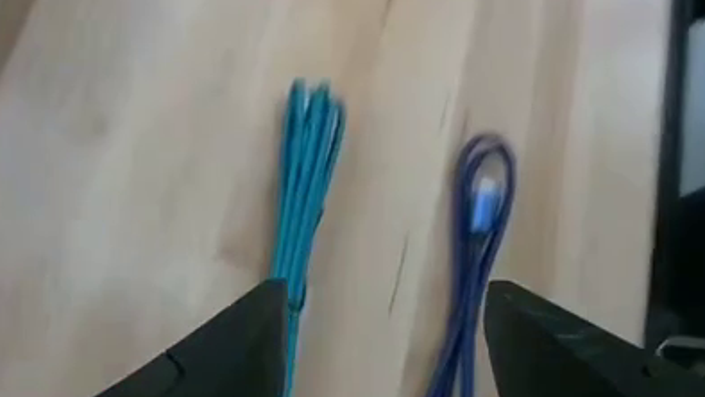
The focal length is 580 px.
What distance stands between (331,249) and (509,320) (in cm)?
15.8

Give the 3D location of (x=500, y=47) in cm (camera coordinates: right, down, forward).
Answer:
(8.0, -8.3, 32.0)

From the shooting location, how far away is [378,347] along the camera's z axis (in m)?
0.250

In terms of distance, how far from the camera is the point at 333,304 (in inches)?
9.58

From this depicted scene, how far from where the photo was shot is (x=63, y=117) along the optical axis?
206mm

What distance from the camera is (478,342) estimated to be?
273mm

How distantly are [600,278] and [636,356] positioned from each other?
0.268m

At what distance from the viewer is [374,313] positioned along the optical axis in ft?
0.827

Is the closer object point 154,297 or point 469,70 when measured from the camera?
point 154,297

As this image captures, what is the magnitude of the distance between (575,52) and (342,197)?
0.612ft

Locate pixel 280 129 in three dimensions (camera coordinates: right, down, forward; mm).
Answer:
(-31, -29, 247)

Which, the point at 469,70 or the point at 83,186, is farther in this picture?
the point at 469,70

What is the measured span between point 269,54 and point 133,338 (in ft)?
0.425

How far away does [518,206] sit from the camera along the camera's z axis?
0.991ft

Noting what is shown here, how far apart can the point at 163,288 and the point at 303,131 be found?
0.083 metres

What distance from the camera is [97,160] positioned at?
0.685 feet

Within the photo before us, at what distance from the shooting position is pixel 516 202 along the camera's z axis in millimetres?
302

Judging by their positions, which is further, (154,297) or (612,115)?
(612,115)

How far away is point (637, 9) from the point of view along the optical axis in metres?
0.389

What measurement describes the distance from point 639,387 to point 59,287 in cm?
18.5

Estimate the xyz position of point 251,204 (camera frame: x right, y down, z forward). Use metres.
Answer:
(-0.041, 0.003, 0.234)
